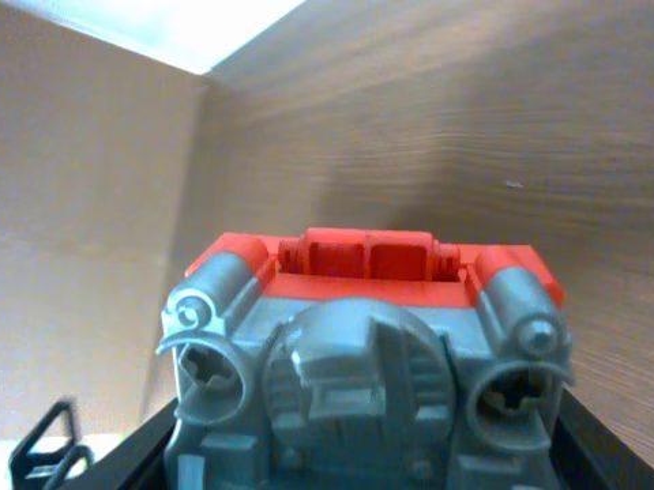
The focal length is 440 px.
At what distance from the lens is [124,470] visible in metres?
0.062

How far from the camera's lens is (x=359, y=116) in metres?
0.406

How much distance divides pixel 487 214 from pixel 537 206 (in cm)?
3.3

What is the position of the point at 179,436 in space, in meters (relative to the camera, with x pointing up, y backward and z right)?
(-0.030, -0.069, -0.023)

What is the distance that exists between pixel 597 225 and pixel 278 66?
0.513 m

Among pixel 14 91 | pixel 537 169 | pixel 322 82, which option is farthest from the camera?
pixel 14 91

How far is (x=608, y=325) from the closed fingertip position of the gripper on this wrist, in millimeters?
153

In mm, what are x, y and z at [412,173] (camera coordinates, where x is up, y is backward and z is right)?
(53, -324, 63)

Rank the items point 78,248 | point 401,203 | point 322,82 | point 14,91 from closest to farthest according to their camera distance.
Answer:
1. point 401,203
2. point 322,82
3. point 14,91
4. point 78,248

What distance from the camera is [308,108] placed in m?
0.504

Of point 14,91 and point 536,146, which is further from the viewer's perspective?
point 14,91

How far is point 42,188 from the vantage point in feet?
2.824

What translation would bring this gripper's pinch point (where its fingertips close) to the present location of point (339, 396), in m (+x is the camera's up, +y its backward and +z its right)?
(0.013, 0.032, -0.003)

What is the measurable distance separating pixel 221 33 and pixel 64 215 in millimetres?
470

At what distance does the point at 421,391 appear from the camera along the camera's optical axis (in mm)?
63

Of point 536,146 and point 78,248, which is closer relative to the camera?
point 536,146

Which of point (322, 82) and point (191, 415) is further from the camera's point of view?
point (322, 82)

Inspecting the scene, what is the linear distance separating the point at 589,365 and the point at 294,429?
0.180 metres

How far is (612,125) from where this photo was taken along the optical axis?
0.660 feet

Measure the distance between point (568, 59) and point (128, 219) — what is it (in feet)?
2.973

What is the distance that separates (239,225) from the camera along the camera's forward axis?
0.639 meters

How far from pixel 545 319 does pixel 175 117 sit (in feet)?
3.322

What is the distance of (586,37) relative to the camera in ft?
0.724

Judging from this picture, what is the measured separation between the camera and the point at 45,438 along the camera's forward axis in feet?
1.645

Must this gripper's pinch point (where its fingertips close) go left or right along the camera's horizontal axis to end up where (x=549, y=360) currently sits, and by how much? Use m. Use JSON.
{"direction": "right", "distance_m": 0.026}

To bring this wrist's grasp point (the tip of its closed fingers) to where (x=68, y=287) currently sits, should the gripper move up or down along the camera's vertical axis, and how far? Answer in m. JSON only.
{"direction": "down", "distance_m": 0.052}

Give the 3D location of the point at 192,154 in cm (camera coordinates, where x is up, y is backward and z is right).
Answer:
(19.6, -97.1, -28.8)
